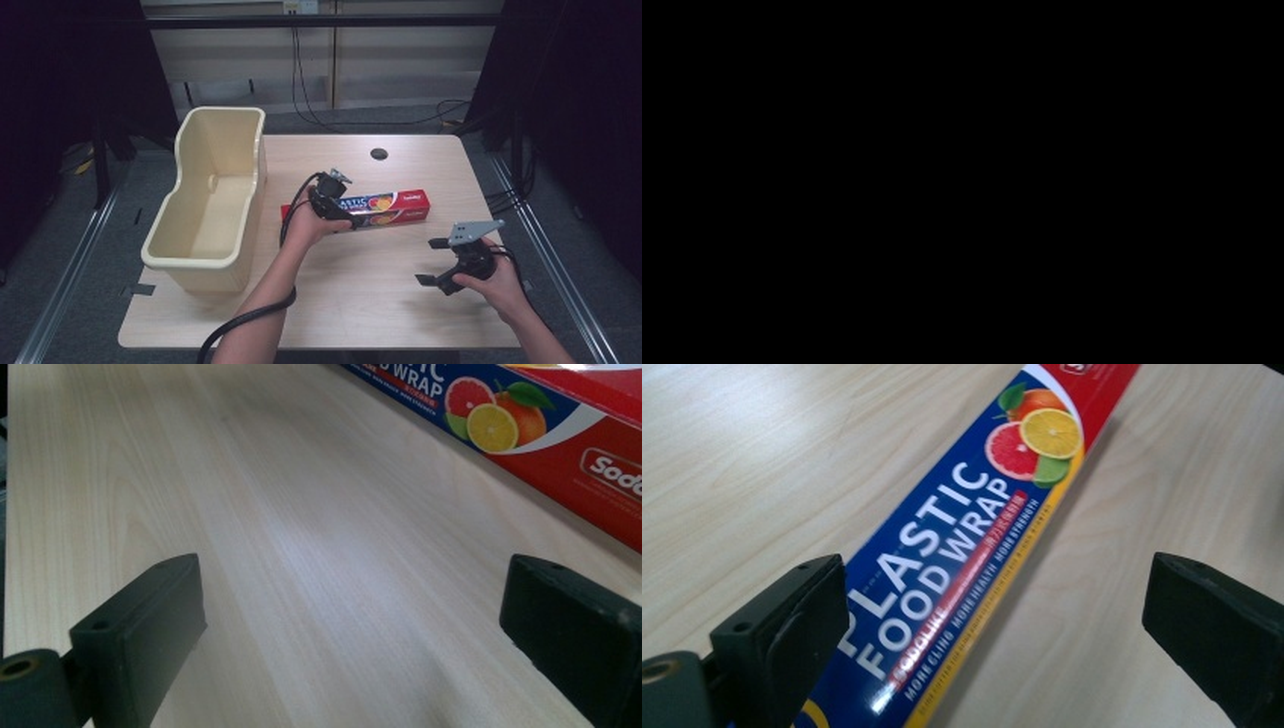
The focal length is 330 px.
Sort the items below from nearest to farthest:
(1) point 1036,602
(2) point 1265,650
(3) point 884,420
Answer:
(2) point 1265,650 < (1) point 1036,602 < (3) point 884,420

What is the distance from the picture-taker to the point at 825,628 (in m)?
0.080

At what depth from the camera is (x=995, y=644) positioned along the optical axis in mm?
155

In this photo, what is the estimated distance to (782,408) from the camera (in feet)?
0.669

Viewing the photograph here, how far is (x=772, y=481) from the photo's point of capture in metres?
0.180

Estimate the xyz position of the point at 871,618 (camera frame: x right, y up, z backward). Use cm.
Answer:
(-3.1, -2.5, -11.3)

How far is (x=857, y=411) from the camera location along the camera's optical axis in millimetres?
210

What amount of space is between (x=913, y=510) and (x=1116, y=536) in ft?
0.395

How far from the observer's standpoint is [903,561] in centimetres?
13.3

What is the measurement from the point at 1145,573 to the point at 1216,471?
106 millimetres

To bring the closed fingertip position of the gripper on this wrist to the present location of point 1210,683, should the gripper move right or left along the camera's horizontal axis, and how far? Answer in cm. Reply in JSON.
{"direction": "right", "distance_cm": 4.5}

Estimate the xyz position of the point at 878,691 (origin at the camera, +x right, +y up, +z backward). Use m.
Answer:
(-0.029, -0.051, -0.115)

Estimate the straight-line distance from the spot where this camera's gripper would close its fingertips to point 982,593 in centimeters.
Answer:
2.3

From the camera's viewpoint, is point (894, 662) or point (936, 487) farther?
point (936, 487)

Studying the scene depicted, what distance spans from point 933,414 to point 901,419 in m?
0.021

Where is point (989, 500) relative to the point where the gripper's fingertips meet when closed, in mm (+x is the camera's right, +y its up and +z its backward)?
(2, 26, -34)

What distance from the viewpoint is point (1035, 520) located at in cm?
14.5

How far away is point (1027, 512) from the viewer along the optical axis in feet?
0.480

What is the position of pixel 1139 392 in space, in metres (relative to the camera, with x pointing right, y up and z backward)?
(0.137, 0.118, -0.250)

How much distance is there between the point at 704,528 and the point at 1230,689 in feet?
0.695

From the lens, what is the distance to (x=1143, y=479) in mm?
211

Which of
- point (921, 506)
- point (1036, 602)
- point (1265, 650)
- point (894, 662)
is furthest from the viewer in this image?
point (1036, 602)

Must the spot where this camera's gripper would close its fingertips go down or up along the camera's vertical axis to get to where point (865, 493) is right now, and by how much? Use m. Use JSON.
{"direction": "up", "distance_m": 0.036}

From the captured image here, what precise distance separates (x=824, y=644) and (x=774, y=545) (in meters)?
0.107

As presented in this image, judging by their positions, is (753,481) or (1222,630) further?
(753,481)

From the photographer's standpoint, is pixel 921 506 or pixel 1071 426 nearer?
pixel 921 506

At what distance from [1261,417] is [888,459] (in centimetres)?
28.5
